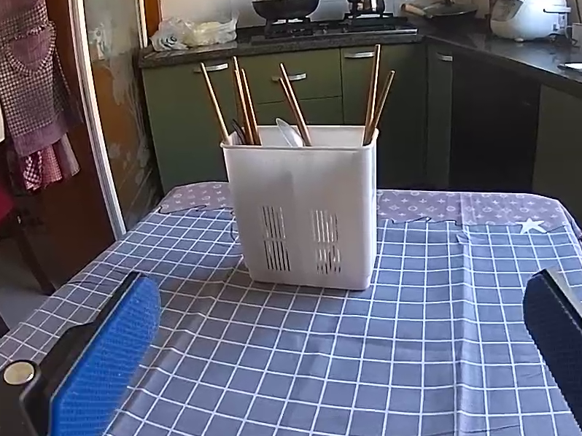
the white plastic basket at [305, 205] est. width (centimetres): 14.0
